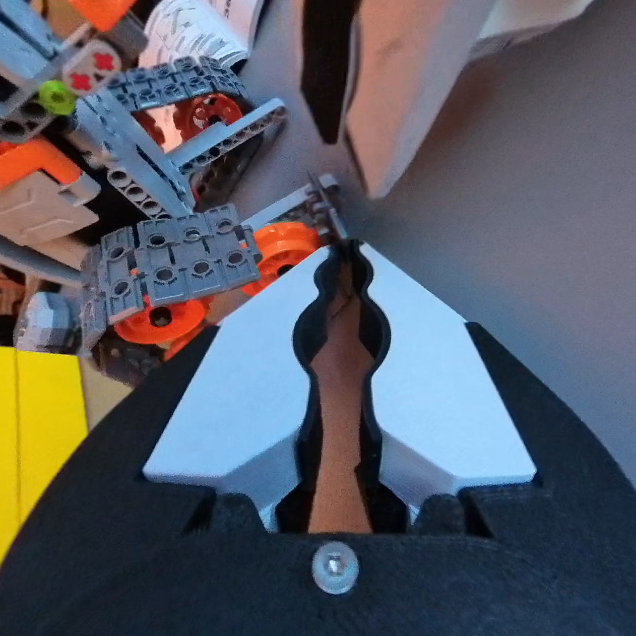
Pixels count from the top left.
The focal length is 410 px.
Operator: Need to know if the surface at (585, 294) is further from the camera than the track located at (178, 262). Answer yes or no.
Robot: no
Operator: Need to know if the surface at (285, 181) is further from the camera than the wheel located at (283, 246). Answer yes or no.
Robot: yes
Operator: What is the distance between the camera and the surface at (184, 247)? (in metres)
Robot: 0.140 metres
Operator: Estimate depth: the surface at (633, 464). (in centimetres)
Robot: 9.8 centimetres
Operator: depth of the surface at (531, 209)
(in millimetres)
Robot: 117 millimetres
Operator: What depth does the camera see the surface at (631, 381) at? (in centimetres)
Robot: 9.8 centimetres
